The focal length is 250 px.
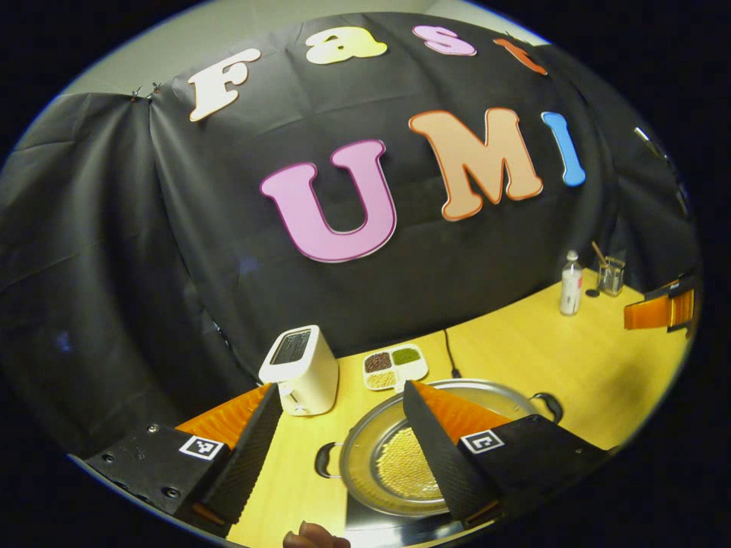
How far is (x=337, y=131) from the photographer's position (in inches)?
18.39

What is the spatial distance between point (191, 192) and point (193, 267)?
0.804ft

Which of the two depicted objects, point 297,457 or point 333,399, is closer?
point 297,457

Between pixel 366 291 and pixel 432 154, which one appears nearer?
pixel 432 154

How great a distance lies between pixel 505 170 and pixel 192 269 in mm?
889

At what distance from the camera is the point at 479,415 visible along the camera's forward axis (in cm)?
8.9

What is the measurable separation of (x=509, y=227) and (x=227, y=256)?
756mm

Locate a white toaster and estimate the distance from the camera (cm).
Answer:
(301, 369), 42.3 cm

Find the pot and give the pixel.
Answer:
[383, 464]

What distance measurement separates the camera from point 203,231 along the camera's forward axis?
0.555 m

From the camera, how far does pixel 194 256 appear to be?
1.818ft

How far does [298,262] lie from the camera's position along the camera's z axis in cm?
58.9

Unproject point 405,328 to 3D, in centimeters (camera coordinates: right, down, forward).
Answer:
(11.3, 17.1, 65.6)

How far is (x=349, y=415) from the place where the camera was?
1.457ft

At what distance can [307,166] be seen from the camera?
49.9 centimetres

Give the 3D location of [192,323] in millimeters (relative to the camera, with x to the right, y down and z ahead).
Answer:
(-481, 157, 543)

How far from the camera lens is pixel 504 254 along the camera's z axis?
1.880 feet

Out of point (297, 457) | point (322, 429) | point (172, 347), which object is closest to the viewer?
point (297, 457)

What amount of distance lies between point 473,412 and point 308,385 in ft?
1.356
